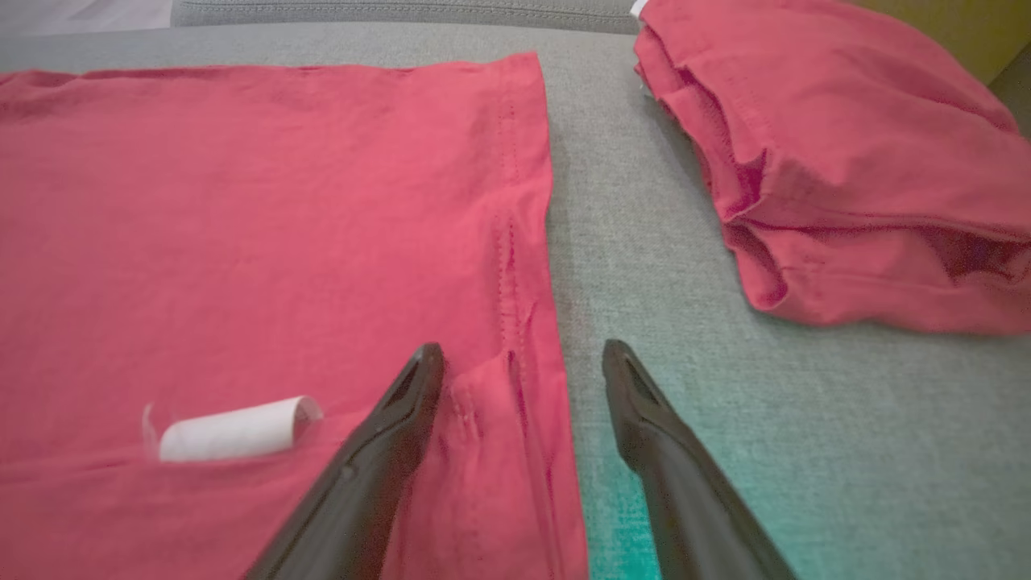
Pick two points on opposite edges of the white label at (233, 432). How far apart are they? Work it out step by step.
Real size ≈ 1.0 cm
Edges: (232, 411), (236, 459)
Size in the image = √((236 − 232)² + (459 − 411)²) = 48 px
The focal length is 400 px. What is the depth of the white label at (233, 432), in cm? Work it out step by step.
Depth = focal length × real size ÷ size in the image = 400 × 1.0 ÷ 48 = 8.3 cm
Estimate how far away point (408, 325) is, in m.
0.109
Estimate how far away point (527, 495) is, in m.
0.082
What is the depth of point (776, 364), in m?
0.114
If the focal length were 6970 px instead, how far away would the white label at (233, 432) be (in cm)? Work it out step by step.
Depth = focal length × real size ÷ size in the image = 6970 × 1.0 ÷ 48 = 145.2 cm
